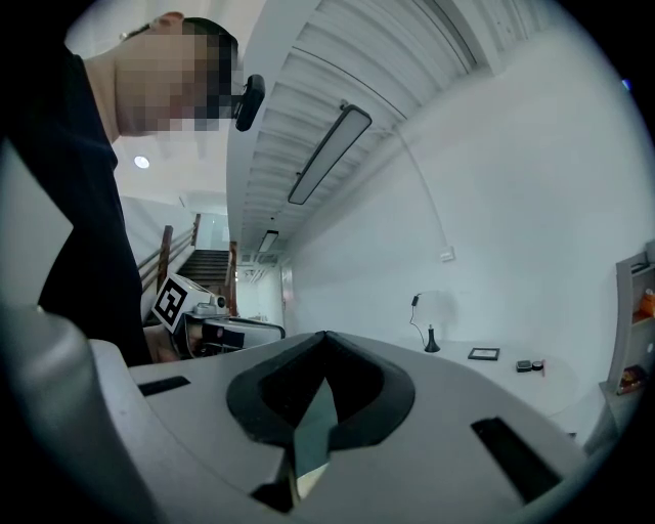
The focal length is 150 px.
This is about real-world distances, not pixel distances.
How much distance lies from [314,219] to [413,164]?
1.895m

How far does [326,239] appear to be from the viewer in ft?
7.713

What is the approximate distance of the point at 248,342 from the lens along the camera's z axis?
0.152 m

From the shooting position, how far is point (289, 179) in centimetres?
188.3

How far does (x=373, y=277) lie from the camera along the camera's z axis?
1.535m

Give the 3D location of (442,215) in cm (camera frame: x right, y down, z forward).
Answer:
(83.5, -31.1, 95.3)

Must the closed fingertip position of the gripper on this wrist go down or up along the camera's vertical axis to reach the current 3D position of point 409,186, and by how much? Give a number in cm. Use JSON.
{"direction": "up", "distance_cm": 67.5}

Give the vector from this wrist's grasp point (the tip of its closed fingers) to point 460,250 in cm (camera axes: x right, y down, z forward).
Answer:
(89.1, -10.5, 74.1)

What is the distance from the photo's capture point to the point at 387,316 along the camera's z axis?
133.5cm

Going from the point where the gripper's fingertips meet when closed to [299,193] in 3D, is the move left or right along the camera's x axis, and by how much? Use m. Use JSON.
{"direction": "left", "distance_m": 0.322}

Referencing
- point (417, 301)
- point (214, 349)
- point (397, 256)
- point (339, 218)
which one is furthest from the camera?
point (339, 218)

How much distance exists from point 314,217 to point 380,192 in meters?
1.484

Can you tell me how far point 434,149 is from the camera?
0.950 m

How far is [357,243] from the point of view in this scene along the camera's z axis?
5.805 feet

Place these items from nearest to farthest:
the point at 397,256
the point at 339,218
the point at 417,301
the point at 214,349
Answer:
the point at 214,349
the point at 417,301
the point at 397,256
the point at 339,218

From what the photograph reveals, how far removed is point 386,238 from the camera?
141.2 centimetres

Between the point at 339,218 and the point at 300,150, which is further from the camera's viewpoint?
the point at 339,218

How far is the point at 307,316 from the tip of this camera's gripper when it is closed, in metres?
2.922

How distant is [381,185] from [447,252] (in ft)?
3.077

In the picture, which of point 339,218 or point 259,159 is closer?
point 259,159

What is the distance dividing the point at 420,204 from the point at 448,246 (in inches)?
16.35

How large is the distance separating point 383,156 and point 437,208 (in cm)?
87.2

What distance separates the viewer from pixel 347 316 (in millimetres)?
1841

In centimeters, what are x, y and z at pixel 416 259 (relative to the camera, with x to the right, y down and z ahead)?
(70.6, 1.1, 114.0)

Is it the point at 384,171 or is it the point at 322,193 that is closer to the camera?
the point at 384,171

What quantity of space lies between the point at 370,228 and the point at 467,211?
0.921m

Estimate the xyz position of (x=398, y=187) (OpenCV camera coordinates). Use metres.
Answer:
(0.654, -0.652, 1.285)
